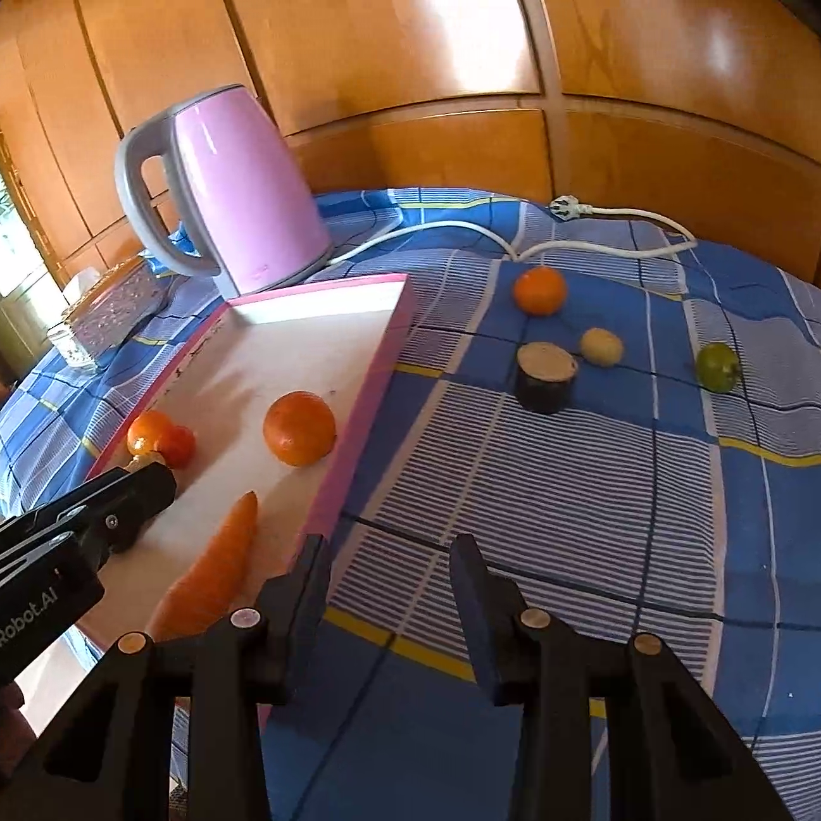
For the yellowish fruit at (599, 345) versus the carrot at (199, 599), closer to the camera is the carrot.
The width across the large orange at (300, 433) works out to 38 mm.
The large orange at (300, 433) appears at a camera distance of 192 mm.
